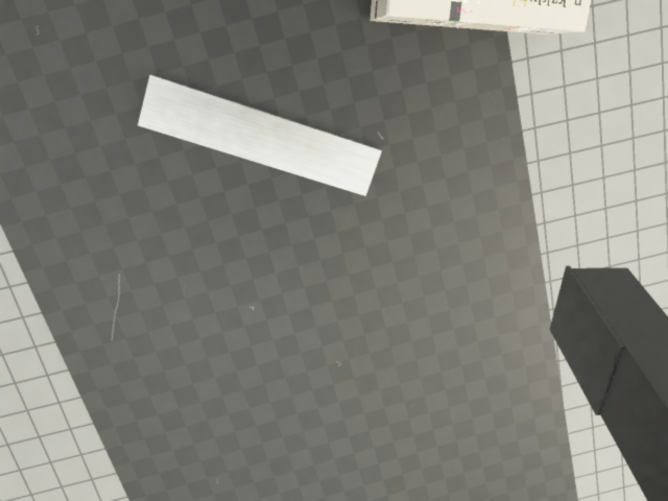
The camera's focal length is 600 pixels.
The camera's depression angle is 71 deg.
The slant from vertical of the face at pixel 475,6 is 90 deg.
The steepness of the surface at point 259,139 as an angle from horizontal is 0 deg.
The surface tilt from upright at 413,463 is 90 deg.
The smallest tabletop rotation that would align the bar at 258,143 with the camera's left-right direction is 19 deg.
